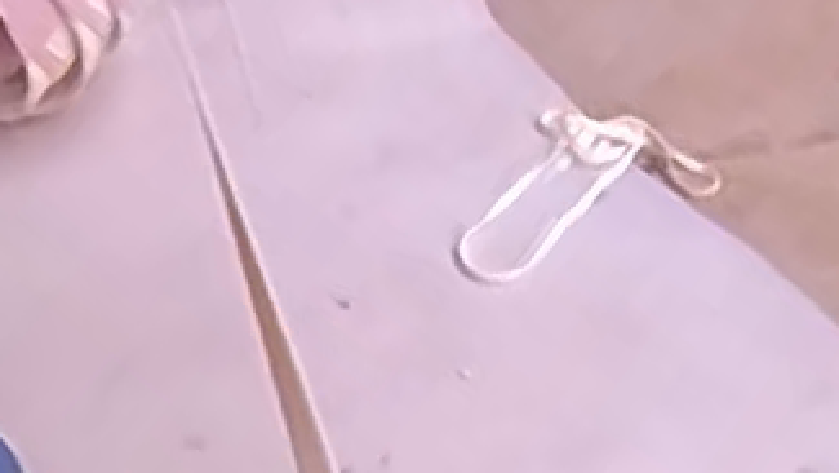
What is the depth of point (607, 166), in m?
1.19
